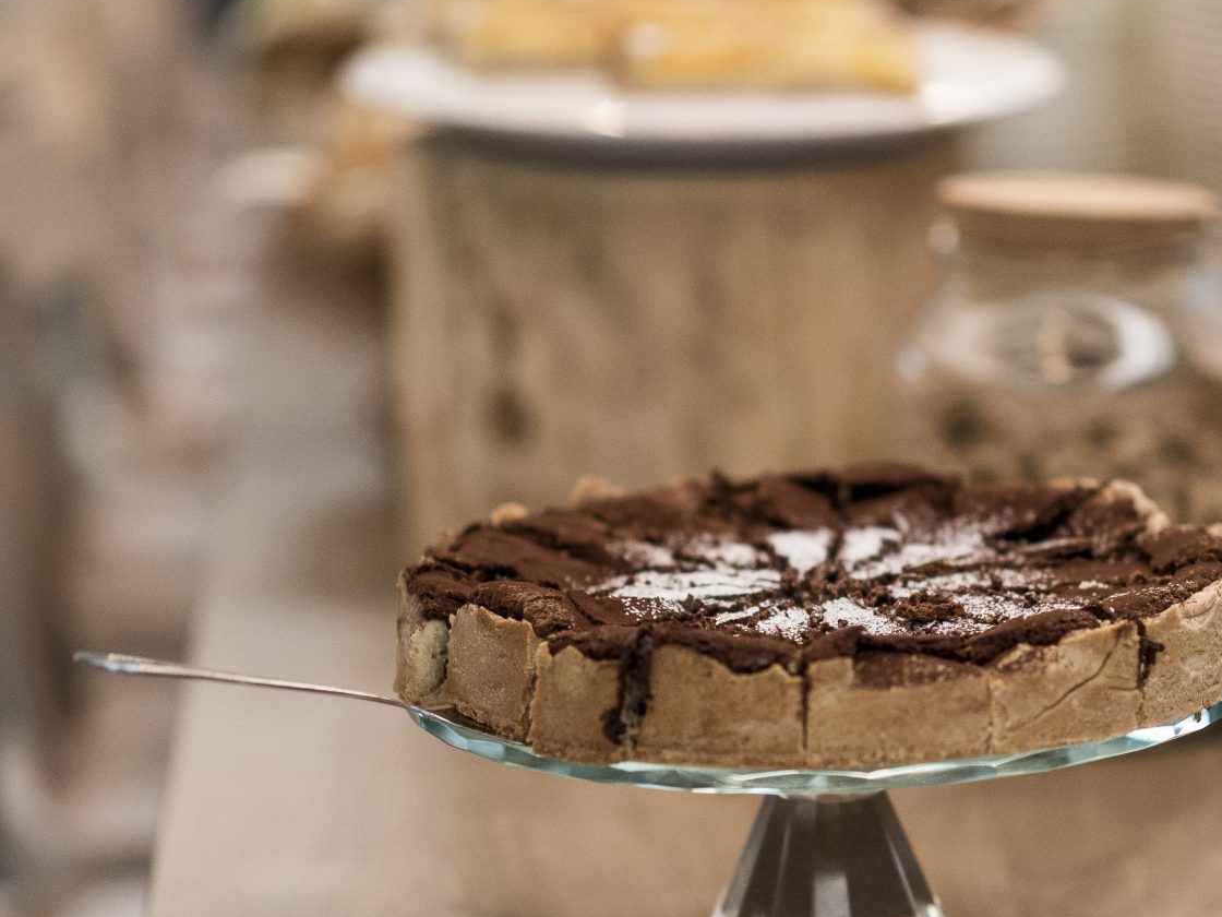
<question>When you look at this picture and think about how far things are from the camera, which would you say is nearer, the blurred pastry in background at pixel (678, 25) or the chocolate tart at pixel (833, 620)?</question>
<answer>chocolate tart</answer>
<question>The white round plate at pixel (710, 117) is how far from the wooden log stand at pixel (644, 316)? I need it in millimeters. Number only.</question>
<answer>92</answer>
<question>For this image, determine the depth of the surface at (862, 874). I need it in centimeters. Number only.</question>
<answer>158</answer>
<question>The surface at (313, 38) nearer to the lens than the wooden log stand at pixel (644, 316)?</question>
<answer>no</answer>
